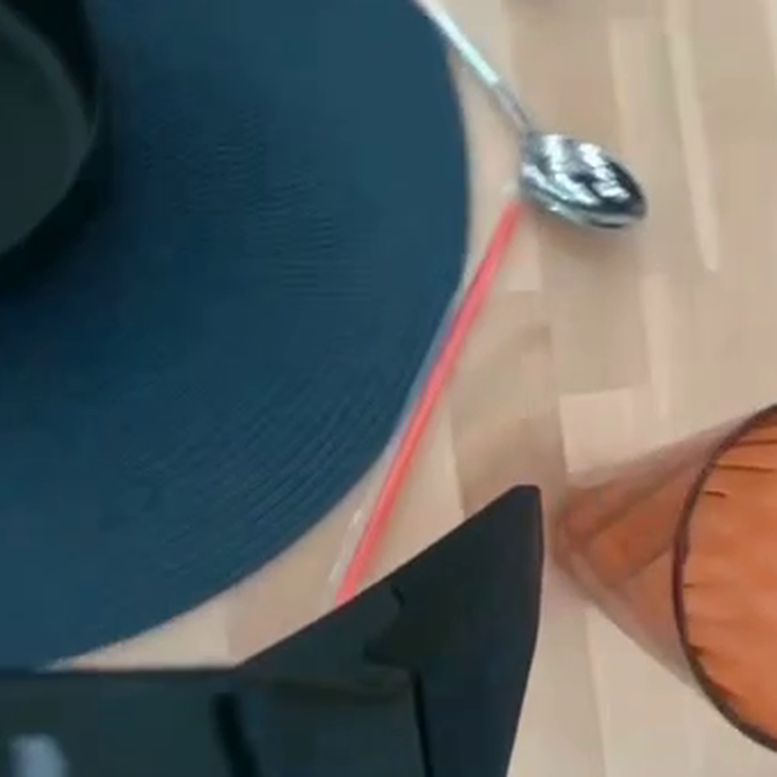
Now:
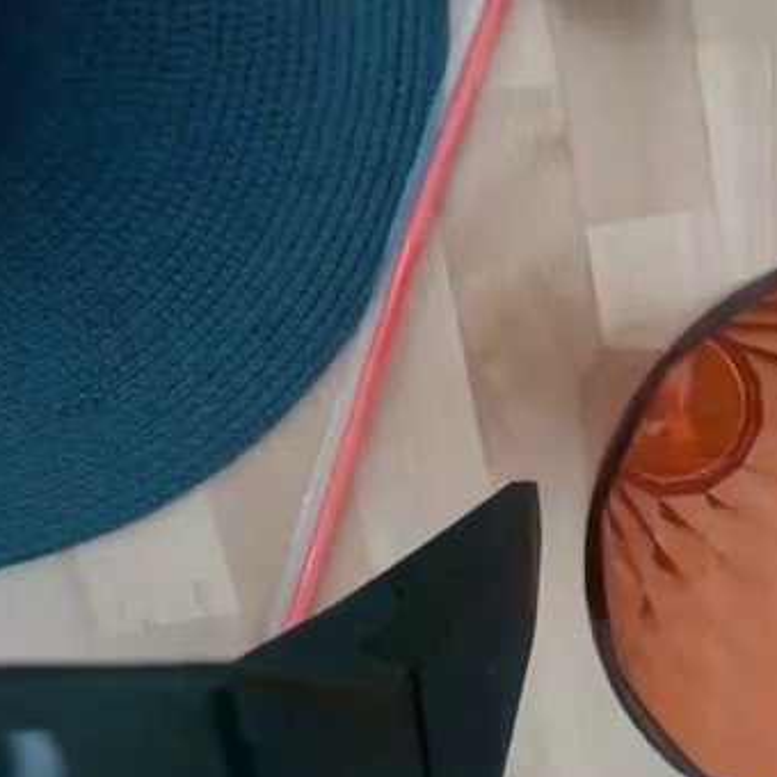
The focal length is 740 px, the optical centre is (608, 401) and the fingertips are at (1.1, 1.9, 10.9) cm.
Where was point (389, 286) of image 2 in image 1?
[404, 433]
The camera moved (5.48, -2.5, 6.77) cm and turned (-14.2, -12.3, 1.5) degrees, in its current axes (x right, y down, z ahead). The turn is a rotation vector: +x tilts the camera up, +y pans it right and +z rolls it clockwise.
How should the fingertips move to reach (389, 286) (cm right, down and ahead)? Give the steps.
Same point in image 1: (404, 433)
Lens distortion: small
Without the rotation = (404, 433) rotated by (14.2, 12.3, -1.5) degrees = (565, 252)
Disparity in x = 565 - 389 = 176 px
Pixels from centre = 565 - 608 = -43 px
Depth = (focal length × move right - pixels from centre × move ahead) / disparity = (740 × 5.48 - (-43) × 6.77) / 176 = (4055.2 - (-291.11)) / 176 = 4346.31 / 176 = 24.7 cm
Right of the camera = (x - centre x) × depth / focal length = (389 - 608) × 24.7 / 740 = -7.3 cm
Down from the camera = (y - centre y) × depth / focal length = (286 - 401) × 24.7 / 740 = -3.8 cm
Offset = (right, down, depth) - fingertips = (-7.3, -3.8, 24.7) - (1.1, 1.9, 10.9) = (-8.4, -5.7, 13.8) cm
If I closed now, would that point be between the fingertips? no
